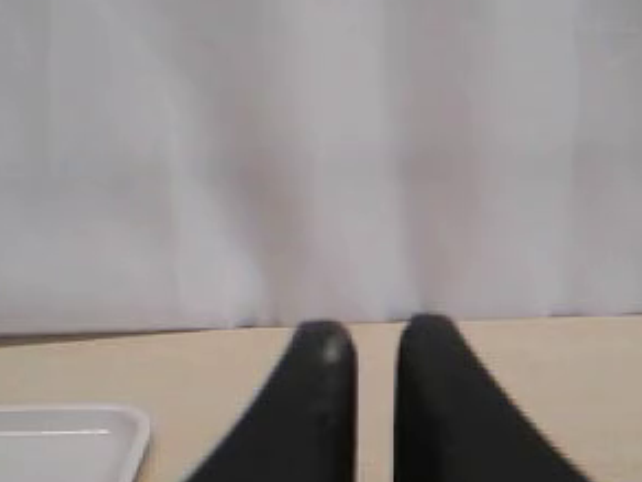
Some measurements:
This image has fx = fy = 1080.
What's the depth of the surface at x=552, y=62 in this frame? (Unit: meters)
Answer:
0.660 m
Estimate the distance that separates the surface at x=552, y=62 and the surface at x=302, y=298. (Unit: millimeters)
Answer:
222 mm
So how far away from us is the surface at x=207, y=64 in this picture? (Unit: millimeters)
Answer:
651 mm
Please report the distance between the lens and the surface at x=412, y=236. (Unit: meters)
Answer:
0.702 m
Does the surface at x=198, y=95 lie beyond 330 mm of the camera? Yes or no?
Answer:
yes
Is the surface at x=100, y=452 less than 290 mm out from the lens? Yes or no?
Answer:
no
